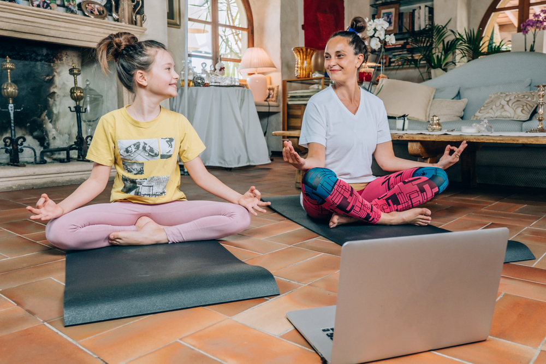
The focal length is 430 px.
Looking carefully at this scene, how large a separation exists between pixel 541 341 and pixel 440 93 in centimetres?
328

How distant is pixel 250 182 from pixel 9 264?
202 centimetres

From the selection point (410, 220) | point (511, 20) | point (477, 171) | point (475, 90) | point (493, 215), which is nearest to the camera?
point (410, 220)

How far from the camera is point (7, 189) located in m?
2.97

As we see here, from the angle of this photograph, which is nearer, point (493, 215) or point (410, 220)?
point (410, 220)

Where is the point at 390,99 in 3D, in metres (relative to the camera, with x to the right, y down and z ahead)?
(1.03, -0.72, 3.79)

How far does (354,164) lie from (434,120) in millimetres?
1094

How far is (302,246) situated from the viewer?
161cm

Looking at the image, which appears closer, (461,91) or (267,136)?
(461,91)

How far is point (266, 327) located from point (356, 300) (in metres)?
0.32

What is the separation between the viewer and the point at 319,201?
68.1 inches

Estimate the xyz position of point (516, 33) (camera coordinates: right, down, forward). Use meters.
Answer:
(2.32, -1.41, 4.14)

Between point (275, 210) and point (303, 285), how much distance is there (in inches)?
40.4

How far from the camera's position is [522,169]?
289 centimetres

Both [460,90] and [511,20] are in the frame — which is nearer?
[460,90]

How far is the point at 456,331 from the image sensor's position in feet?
2.81

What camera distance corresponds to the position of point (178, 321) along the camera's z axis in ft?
3.32

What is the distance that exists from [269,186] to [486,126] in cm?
143

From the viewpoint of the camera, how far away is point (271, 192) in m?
2.85

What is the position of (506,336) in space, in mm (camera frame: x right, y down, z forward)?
(502, 332, 935)

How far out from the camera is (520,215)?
2.14 m

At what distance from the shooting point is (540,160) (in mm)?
2775

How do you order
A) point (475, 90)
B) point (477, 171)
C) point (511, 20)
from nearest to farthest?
point (477, 171) → point (475, 90) → point (511, 20)
